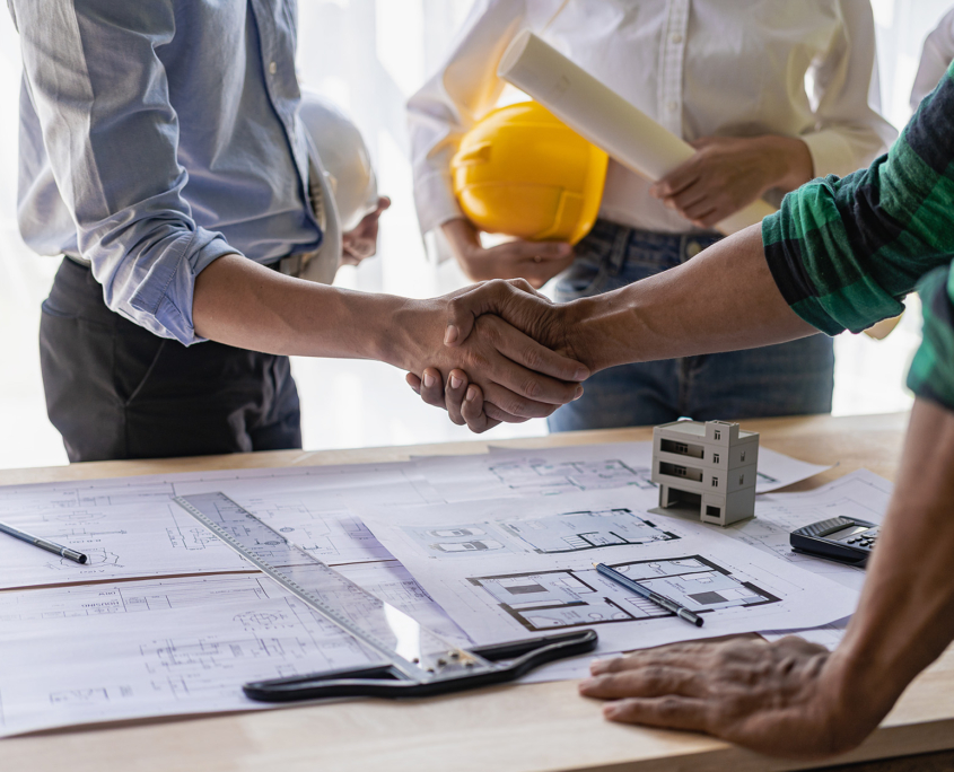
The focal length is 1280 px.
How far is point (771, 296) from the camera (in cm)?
140.4
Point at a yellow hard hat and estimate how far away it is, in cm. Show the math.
Location: (528, 175)
Opposite edges: (460, 148), (598, 204)
Apparent span = sqrt((598 - 460)**2 + (204 - 148)**2) = 149 px
True span ~ 21.2 cm
Depth = focal length * true span / apparent span = 1280 * 21.2 / 149 = 182.1 cm
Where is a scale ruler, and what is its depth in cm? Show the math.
Location: (369, 624)
Opposite edges: (173, 499), (586, 651)
Apparent span = sqrt((586 - 173)**2 + (651 - 499)**2) = 440 px
True span ~ 40.3 cm
Depth = focal length * true span / apparent span = 1280 * 40.3 / 440 = 117.2 cm
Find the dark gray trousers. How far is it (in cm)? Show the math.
Location: (152, 385)
Opposite edges: (40, 347), (299, 432)
Apparent span = sqrt((299 - 40)**2 + (432 - 347)**2) = 273 px
True span ~ 35.0 cm
Depth = focal length * true span / apparent span = 1280 * 35.0 / 273 = 164.1 cm
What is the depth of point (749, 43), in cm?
177.4
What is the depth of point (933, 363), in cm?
99.6
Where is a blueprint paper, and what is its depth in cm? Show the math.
Location: (569, 591)
Opposite edges: (366, 524), (854, 602)
Apparent span = sqrt((854 - 366)**2 + (602 - 524)**2) = 494 px
True span ~ 50.2 cm
Depth = focal length * true span / apparent span = 1280 * 50.2 / 494 = 130.1 cm
